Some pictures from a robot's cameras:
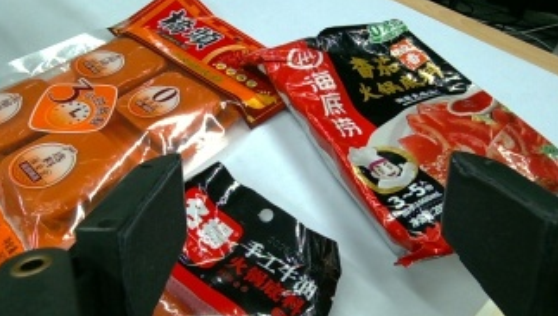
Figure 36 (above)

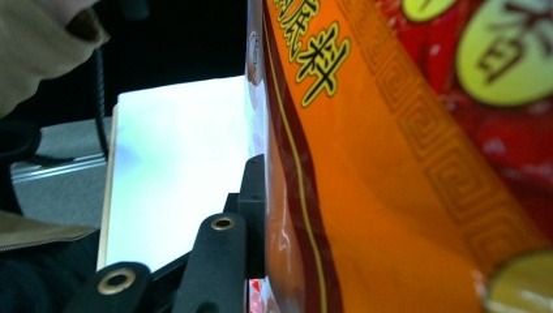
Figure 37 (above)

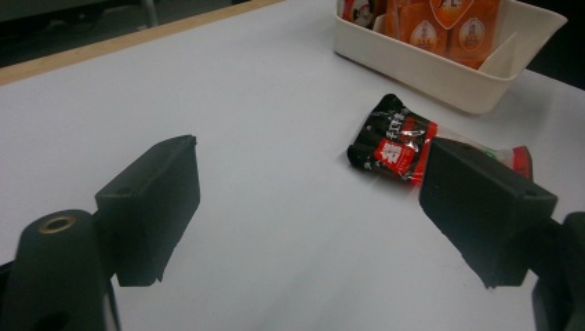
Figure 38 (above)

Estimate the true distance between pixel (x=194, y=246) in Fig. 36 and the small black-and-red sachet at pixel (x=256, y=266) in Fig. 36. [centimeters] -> distance from pixel (x=194, y=246) in Fig. 36 to the small black-and-red sachet at pixel (x=256, y=266) in Fig. 36 is roughly 3.5 cm
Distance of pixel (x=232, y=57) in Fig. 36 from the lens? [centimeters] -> The depth of pixel (x=232, y=57) in Fig. 36 is 32.3 cm.
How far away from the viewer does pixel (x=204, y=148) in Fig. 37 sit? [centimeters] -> Pixel (x=204, y=148) in Fig. 37 sits 42.4 cm from the camera.
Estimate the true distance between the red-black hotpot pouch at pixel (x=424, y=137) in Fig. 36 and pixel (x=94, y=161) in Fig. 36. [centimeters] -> Measured in 3D, the distance from the red-black hotpot pouch at pixel (x=424, y=137) in Fig. 36 to pixel (x=94, y=161) in Fig. 36 is 20.1 cm.
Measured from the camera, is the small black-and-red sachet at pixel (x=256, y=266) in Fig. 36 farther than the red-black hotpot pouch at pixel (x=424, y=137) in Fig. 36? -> no
